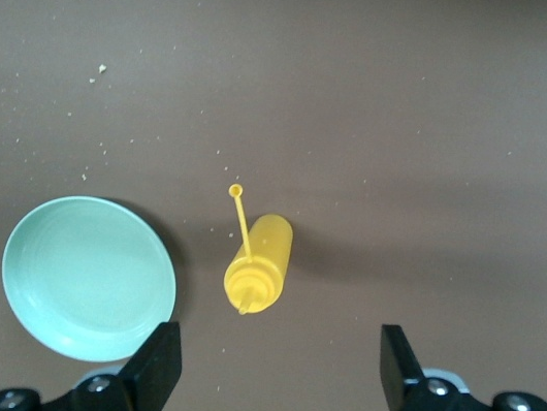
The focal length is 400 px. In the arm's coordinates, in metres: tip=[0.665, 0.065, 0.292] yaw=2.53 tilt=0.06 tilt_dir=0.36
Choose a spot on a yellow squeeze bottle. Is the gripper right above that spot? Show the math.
Yellow squeeze bottle: pixel (256, 273)
Going straight down, the gripper lands at: (306, 203)
Gap right in the picture ≈ -0.034 m
Gap up in the picture ≈ -0.028 m
Picture right, in the arm's axes = (cos(yaw), sin(yaw)) = (cos(2.53), sin(2.53)) = (-0.819, 0.574)
Picture up, in the arm's axes = (-sin(yaw), cos(yaw)) = (-0.574, -0.819)
Move = gap right × picture right + gap up × picture up = -0.034 × (-0.819, 0.574) + (-0.028) × (-0.574, -0.819) = (0.044, 0.003) m
New position = tip + move = (0.665, 0.065) + (0.044, 0.003) = (0.709, 0.068) m
Distance to move = √(0.044² + 0.003²) = 0.044 m
Lined up (within 0.02 m)? 0.044 ≥ 0.02, so no
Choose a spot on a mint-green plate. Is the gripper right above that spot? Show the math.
Mint-green plate: pixel (88, 274)
Going straight down, the gripper lands at: (306, 203)
Gap right in the picture ≈ -0.259 m
Gap up in the picture ≈ -0.082 m
Picture right, in the arm's axes = (cos(yaw), sin(yaw)) = (cos(2.53), sin(2.53)) = (-0.819, 0.574)
Picture up, in the arm's axes = (-sin(yaw), cos(yaw)) = (-0.574, -0.819)
Move = gap right × picture right + gap up × picture up = -0.259 × (-0.819, 0.574) + (-0.082) × (-0.574, -0.819) = (0.259, -0.082) m
New position = tip + move = (0.665, 0.065) + (0.259, -0.082) = (0.924, -0.017) m
Distance to move = √(0.259² + (-0.082)²) = 0.272 m
Lined up (within 0.02 m)? 0.272 ≥ 0.02, so no
